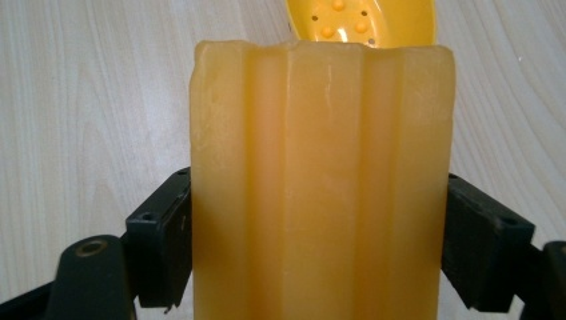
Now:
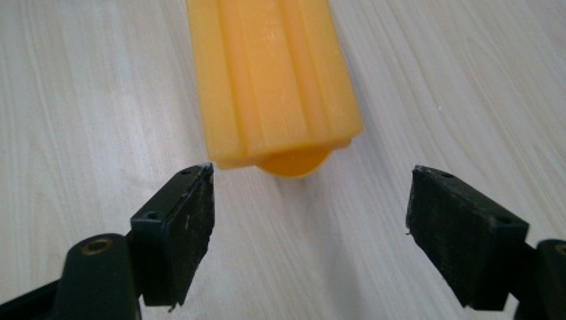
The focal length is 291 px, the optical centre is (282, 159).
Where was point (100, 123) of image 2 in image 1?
[152, 54]
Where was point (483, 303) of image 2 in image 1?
on the gripper
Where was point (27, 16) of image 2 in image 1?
out of view
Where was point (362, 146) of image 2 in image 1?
hidden
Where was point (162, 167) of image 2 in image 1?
hidden
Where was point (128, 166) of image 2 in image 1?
[181, 99]
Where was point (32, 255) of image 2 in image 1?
[80, 184]
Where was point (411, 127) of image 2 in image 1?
[487, 77]
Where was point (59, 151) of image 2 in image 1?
[109, 80]
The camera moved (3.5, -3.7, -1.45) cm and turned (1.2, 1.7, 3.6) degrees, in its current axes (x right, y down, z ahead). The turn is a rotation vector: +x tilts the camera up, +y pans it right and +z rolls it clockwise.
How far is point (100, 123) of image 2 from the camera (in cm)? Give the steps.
Same point in image 1: (152, 54)
Lens distortion: small
With the camera's turn undone = (152, 54) rotated by (-1.2, -1.7, -3.6) degrees = (136, 68)
Parallax in y = 68 - 123 = -55 px
Pixels from centre = 68 - 159 = -91 px
Depth = (focal length · move down - pixels from centre · move ahead) / parallax = (291 · (-3.7) - (-91) · (-1.45)) / (-55) = (-1076.7 - 131.95) / (-55) = -1208.65 / (-55) = 22.0 cm
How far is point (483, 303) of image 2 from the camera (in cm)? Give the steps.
Same point in image 1: it moves with the camera, so can't triangulate
Estimated depth ≈ 7.0 cm
